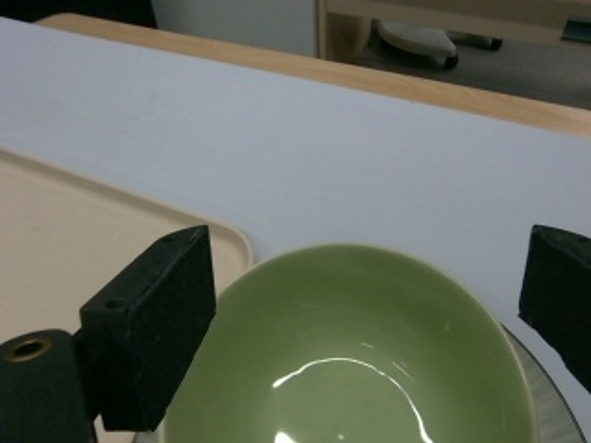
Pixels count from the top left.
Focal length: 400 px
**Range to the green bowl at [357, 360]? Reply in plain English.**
Roughly 19.2 cm.

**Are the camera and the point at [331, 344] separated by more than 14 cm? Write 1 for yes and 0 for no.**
1

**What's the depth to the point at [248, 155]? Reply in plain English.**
Its depth is about 34.1 cm.

